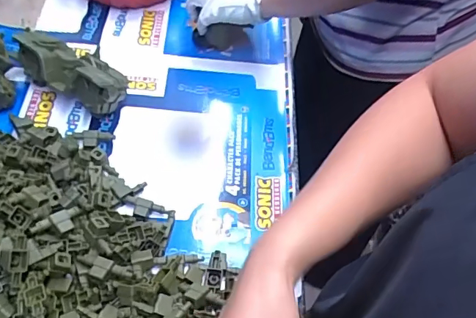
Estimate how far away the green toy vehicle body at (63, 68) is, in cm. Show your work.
Edges: (12, 37), (125, 96)
Physical size: about 18.6 cm
Size in the image = sqrt((125 - 12)^2 + (96 - 37)^2) = 127 px
Focal length: about 450 px
Depth = focal length * physical size / size in the image = 450 * 18.6 / 127 = 65.9 cm
